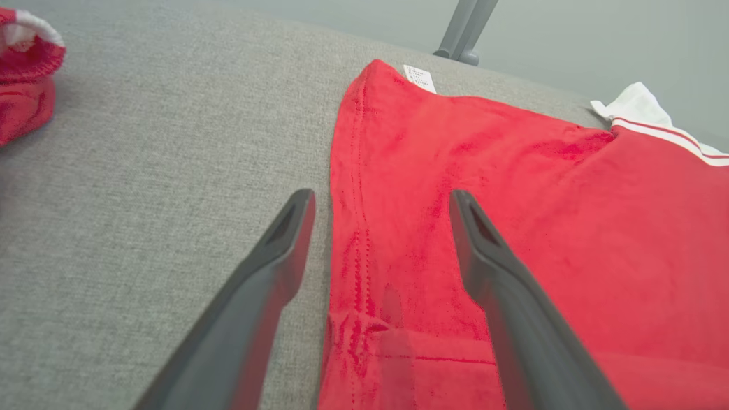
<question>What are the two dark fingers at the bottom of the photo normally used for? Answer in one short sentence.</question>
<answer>They are used to grip and hold objects.</answer>
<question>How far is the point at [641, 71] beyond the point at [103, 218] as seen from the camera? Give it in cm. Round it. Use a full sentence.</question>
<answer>Depth-wise, the point at [641, 71] exceeds the point at [103, 218] by 50 centimeters.</answer>
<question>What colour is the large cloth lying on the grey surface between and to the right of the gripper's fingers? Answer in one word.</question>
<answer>Red</answer>
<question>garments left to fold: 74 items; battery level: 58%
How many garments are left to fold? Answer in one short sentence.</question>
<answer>There are 74 items left to fold.</answer>
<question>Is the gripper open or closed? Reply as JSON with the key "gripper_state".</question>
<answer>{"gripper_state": "open"}</answer>
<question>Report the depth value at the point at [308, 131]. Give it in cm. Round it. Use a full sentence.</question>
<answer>By my estimate, the point at [308, 131] is 21 centimeters from the camera.</answer>
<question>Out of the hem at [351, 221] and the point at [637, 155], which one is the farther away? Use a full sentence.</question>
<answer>In this photo, of the hem at [351, 221] and the point at [637, 155], the more distant one is the point at [637, 155].</answer>
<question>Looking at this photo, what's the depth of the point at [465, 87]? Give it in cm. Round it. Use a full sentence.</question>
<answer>The point at [465, 87] is at a depth of 30 centimeters.</answer>
